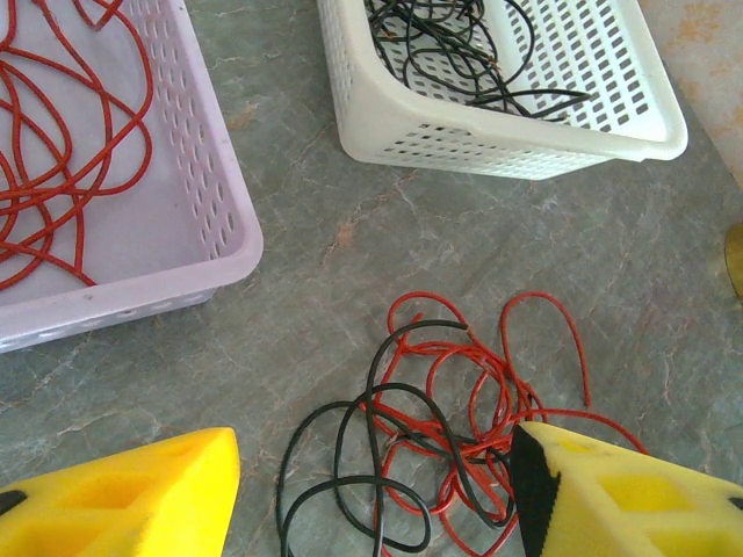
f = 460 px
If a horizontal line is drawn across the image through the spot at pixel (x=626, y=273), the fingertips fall below it.
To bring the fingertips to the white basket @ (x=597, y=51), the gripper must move 0.182 meters to the right, 0.079 meters up and 0.347 meters forward.
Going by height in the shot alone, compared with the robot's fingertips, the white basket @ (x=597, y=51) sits higher.
